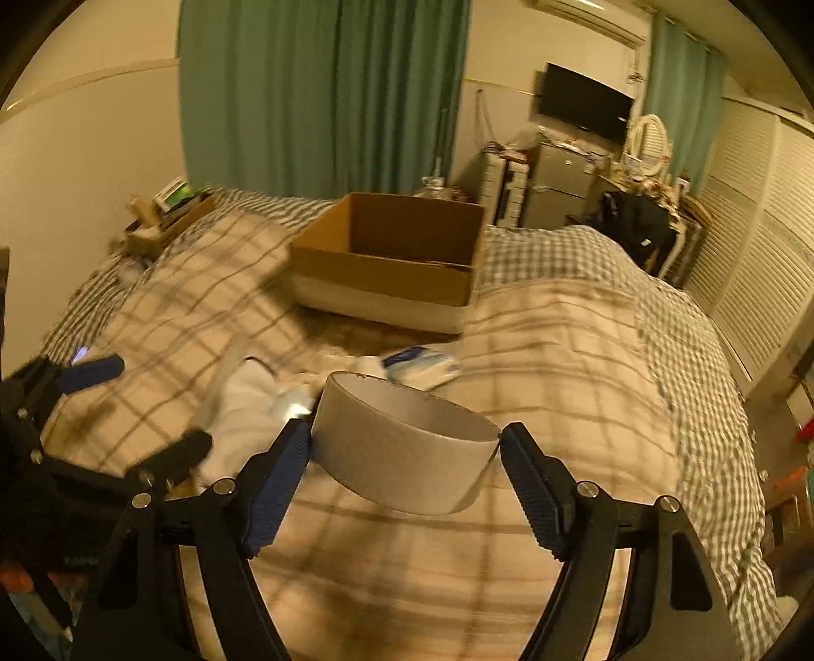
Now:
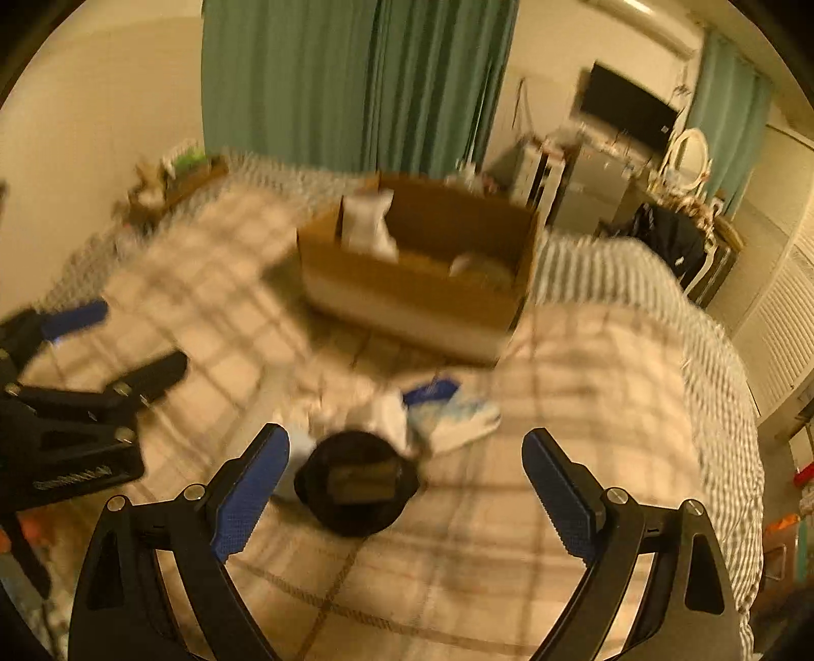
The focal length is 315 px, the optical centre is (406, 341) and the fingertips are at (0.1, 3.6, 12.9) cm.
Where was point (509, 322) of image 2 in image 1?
[467, 298]
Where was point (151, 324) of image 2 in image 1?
[169, 327]
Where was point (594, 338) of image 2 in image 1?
[545, 307]
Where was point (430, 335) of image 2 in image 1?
[403, 318]
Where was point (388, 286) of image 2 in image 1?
[365, 280]
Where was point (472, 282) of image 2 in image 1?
[433, 268]
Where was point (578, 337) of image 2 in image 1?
[530, 308]
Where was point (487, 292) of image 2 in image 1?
[446, 274]
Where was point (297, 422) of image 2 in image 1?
[300, 390]
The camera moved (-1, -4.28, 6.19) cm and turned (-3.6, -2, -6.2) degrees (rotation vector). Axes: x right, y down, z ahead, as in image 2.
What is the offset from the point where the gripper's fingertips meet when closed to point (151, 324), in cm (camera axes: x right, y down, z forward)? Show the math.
In image 1: (169, 327)
Lens distortion: too large to triangulate
Depth ≈ 20.8 cm
Right of the camera ≈ -22.3 cm
Down from the camera ≈ -1.5 cm
Offset = (right, down, depth) - fingertips = (-22.3, -1.5, 20.8) - (0.1, 3.6, 12.9) = (-22.4, -5.1, 7.9) cm
Between the fingers? no
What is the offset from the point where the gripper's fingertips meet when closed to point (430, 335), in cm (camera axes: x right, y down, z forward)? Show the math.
In image 1: (403, 318)
Lens distortion: small
Without the rotation = (403, 318) rotated by (3.6, 2, 6.2) degrees = (418, 298)
Disparity in y = 298 - 335 = -37 px
Pixels from centre = 298 - 341 = -43 px
Depth = (focal length · move down - pixels from centre · move ahead) / disparity = (315 · (-4.28) - (-43) · 6.19) / (-37) = (-1348.2 - (-266.17)) / (-37) = -1082.03 / (-37) = 29.2 cm
Right of the camera = (x - centre x) · depth / focal length = (430 - 406) · 29.2 / 315 = 2.2 cm
Down from the camera = (y - centre y) · depth / focal length = (335 - 341) · 29.2 / 315 = -0.6 cm
Offset = (right, down, depth) - fingertips = (2.2, -0.6, 29.2) - (0.1, 3.6, 12.9) = (2.1, -4.2, 16.3) cm
Between the fingers? no
